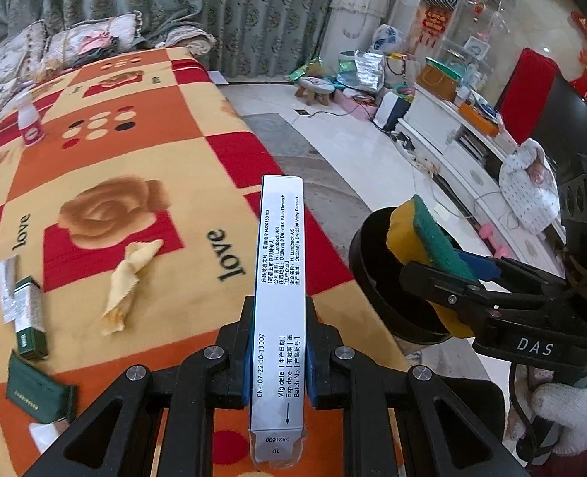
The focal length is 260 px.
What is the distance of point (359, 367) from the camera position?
0.070 meters

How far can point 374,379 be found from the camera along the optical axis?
0.211 feet

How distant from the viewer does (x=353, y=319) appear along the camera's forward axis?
217 mm

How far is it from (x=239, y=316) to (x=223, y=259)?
0.056m

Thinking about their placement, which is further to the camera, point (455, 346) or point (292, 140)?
point (292, 140)

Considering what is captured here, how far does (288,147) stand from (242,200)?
105.4 centimetres

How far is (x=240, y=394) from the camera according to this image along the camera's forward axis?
2.46 inches

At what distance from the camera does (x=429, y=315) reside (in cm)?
25.7

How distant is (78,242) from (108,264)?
52 millimetres

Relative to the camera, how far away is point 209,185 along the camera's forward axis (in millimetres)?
275

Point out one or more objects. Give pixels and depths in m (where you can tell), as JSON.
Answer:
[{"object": "foil blister strip", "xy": [8, 290]}, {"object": "dark green packet", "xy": [39, 390]}, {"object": "green carton", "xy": [31, 319]}, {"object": "blanket-covered bed", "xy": [124, 152], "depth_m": 0.282}, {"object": "white tablet box", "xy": [281, 288], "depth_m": 0.091}, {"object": "small white bottle", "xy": [31, 121]}]

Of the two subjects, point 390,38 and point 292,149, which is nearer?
point 292,149

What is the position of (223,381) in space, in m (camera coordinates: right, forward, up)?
(-0.020, 0.066, -0.043)

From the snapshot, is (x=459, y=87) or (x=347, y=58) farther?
(x=347, y=58)

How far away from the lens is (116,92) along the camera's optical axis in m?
0.398

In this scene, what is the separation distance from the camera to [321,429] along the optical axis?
0.497 ft

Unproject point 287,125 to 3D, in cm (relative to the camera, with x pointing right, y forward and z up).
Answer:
(-3.1, 139.5, 66.3)

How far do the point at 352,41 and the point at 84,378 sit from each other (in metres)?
2.461
